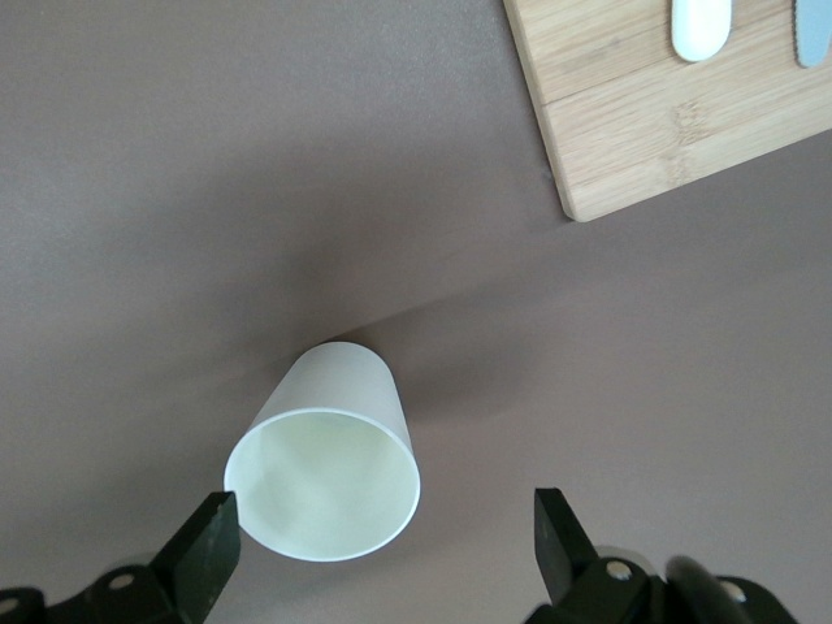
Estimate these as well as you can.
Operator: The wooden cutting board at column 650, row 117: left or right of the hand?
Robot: right
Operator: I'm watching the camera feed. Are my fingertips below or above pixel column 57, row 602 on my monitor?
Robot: above
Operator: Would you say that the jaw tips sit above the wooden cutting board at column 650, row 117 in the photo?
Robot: no
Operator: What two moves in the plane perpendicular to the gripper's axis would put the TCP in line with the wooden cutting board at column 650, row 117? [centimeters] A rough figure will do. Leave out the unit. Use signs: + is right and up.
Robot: [11, 14]
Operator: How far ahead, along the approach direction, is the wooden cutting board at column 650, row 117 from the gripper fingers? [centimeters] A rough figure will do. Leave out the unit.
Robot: 7
